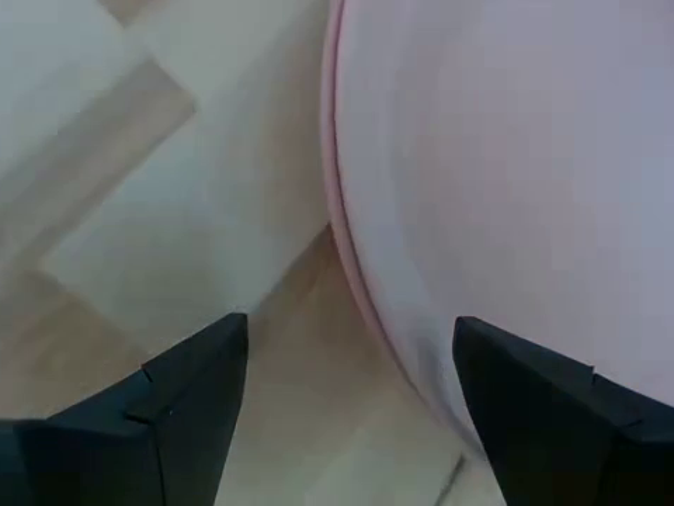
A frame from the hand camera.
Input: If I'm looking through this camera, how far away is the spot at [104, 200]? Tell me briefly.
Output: Around 4.0 inches.
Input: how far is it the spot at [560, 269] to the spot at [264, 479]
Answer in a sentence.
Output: They're about 4.1 inches apart.
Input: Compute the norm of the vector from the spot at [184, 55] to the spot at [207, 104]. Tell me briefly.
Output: 0.5 inches
